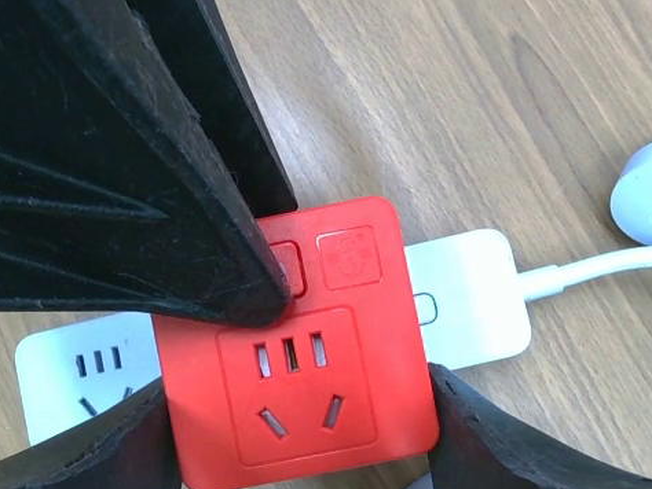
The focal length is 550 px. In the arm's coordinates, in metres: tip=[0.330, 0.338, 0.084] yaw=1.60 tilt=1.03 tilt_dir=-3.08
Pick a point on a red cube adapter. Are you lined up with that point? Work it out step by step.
Red cube adapter: at (322, 392)
Going straight down, the gripper lands at: (308, 380)
Gap right in the picture ≈ 0.006 m
Gap up in the picture ≈ -0.003 m
Picture right, in the arm's axes = (cos(yaw), sin(yaw)) = (cos(1.60), sin(1.60)) = (-0.029, 1.000)
Picture up, in the arm's axes = (-sin(yaw), cos(yaw)) = (-1.000, -0.029)
Move = gap right × picture right + gap up × picture up = 0.006 × (-0.029, 1.000) + (-0.003) × (-1.000, -0.029) = (0.003, 0.006) m
New position = tip + move = (0.330, 0.338) + (0.003, 0.006) = (0.333, 0.344) m
Length of the move = √(0.003² + 0.006²) = 0.007 m
Lined up (within 0.02 m)? 0.007 < 0.02, so yes
